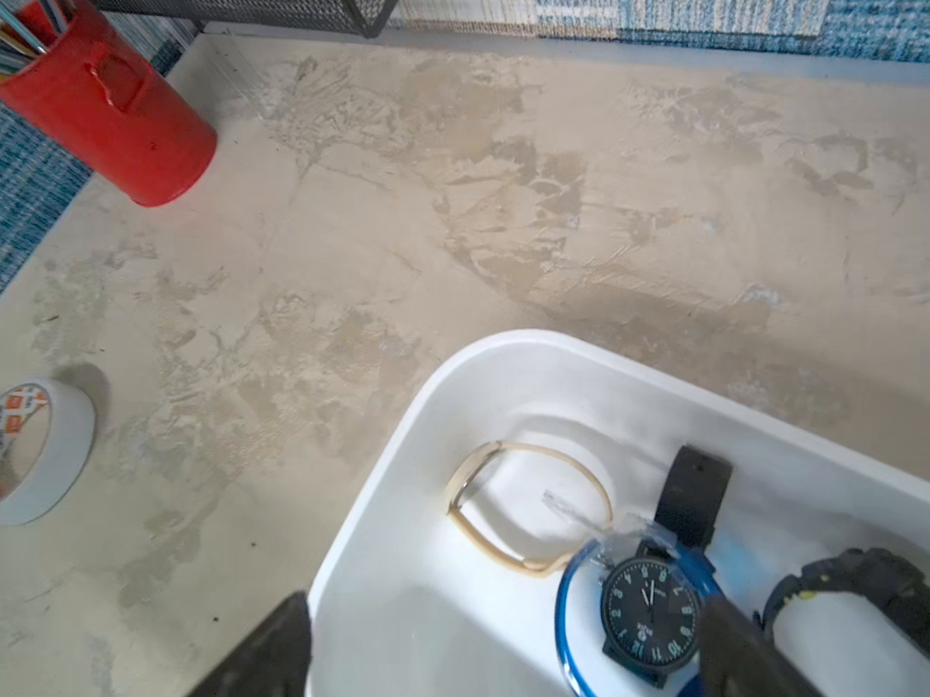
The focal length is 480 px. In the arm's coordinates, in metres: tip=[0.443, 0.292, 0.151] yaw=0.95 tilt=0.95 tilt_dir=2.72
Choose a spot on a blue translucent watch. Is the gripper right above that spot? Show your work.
Blue translucent watch: at (647, 621)
Going straight down, the gripper lands at: (586, 623)
Gap right in the picture ≈ 0.026 m
Gap up in the picture ≈ 0.001 m
Picture right, in the arm's axes = (cos(yaw), sin(yaw)) = (cos(0.95), sin(0.95)) = (0.582, 0.813)
Picture up, in the arm's axes = (-sin(yaw), cos(yaw)) = (-0.813, 0.582)
Move = gap right * picture right + gap up * picture up = 0.026 * (0.582, 0.813) + 0.001 * (-0.813, 0.582) = (0.014, 0.022) m
Goal = tip + move = (0.443, 0.292) + (0.014, 0.022) = (0.457, 0.314) m
Length of the move = sqrt(0.014^2 + 0.022^2) = 0.026 m
Lined up (within 0.02 m)? 0.026 >= 0.02, so no
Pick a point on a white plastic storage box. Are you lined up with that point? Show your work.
White plastic storage box: at (569, 343)
Going straight down, the gripper lands at: (586, 623)
Gap right in the picture ≈ 0.008 m (measured in the arm's xy plane; from this camera angle, the point appears left of the landing spot)
Gap up in the picture ≈ 0.094 m
Picture right, in the arm's axes = (cos(yaw), sin(yaw)) = (cos(0.95), sin(0.95)) = (0.582, 0.813)
Picture up, in the arm's axes = (-sin(yaw), cos(yaw)) = (-0.813, 0.582)
Move = gap right * picture right + gap up * picture up = 0.008 * (0.582, 0.813) + 0.094 * (-0.813, 0.582) = (-0.072, 0.061) m
Goal = tip + move = (0.443, 0.292) + (-0.072, 0.061) = (0.371, 0.353) m
Length of the move = sqrt((-0.072)^2 + 0.061^2) = 0.094 m
Lined up (within 0.02 m)? 0.094 >= 0.02, so no
